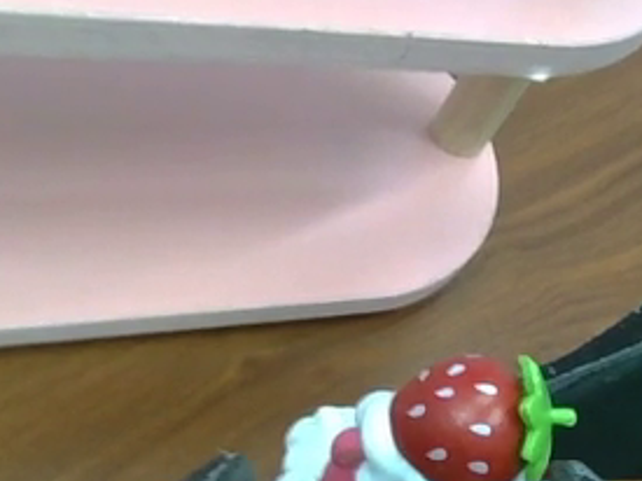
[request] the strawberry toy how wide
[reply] Probably around 0.9 inches.
